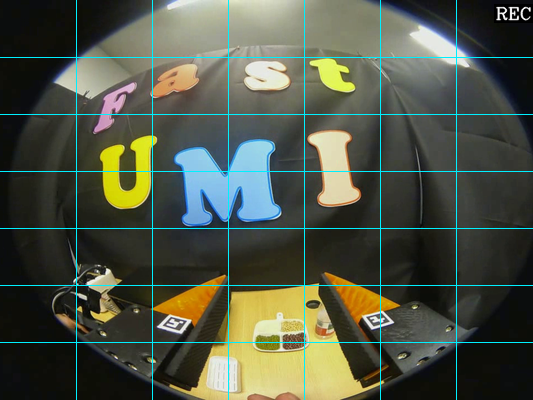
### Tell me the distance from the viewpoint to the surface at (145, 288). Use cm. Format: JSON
{"estimate_cm": 55.7}

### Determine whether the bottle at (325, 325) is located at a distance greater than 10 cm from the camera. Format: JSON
{"estimate": true}

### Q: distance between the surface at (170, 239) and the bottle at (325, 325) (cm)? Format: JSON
{"estimate_cm": 59.2}

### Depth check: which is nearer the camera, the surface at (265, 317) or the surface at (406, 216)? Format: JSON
{"estimate": "surface at (265, 317)"}

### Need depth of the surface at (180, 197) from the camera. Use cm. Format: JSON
{"estimate_cm": 57.3}

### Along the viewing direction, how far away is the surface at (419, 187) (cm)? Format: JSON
{"estimate_cm": 57.8}

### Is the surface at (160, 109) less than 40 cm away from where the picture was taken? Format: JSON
{"estimate": false}

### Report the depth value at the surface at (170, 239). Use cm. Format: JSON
{"estimate_cm": 57.8}

